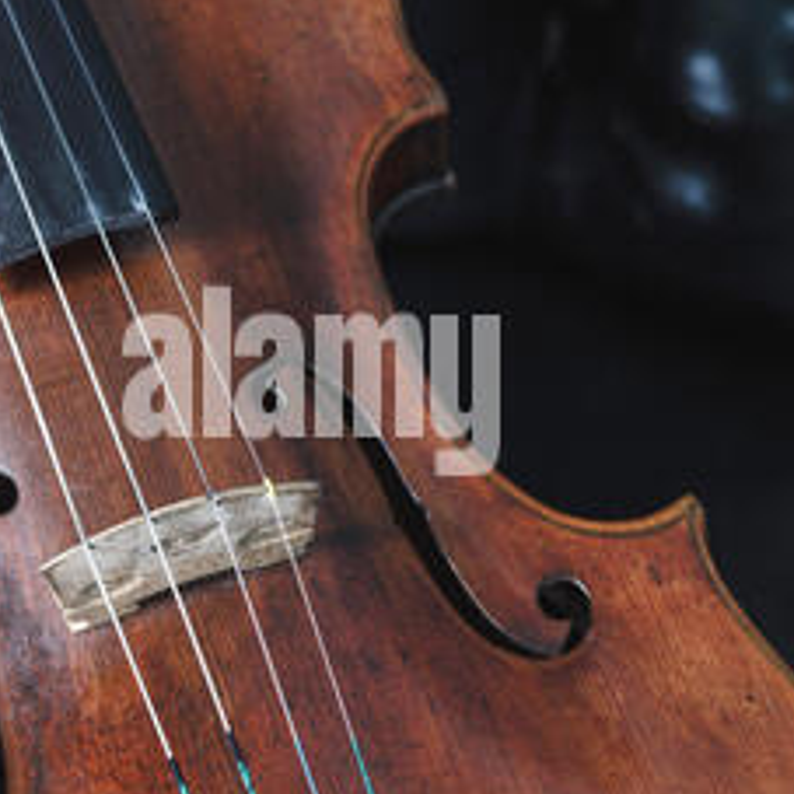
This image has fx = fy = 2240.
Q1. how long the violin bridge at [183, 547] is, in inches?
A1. Approx. 2.0 in.

